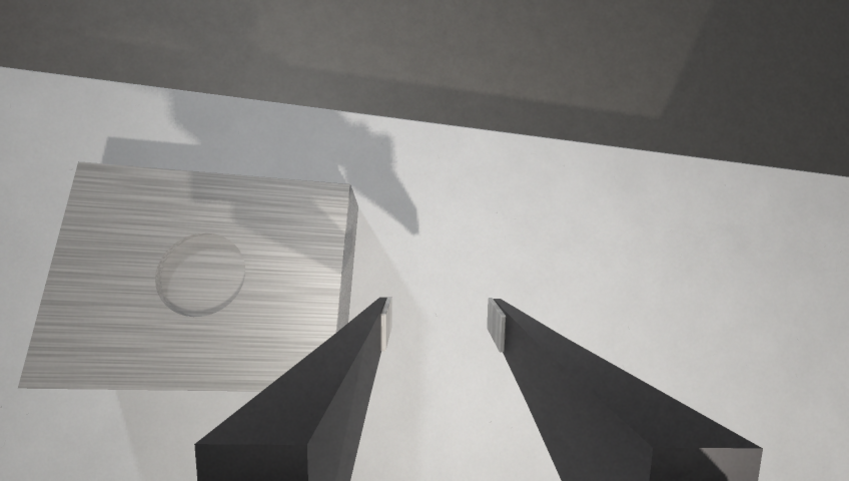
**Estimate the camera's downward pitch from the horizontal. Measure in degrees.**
78

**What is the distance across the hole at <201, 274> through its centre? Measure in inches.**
2.1

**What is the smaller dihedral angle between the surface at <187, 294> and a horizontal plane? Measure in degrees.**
0

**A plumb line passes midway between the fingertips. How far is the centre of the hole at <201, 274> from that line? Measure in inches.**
5.8

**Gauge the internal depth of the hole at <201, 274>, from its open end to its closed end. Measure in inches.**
0.2

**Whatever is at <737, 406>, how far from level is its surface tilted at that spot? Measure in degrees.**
0

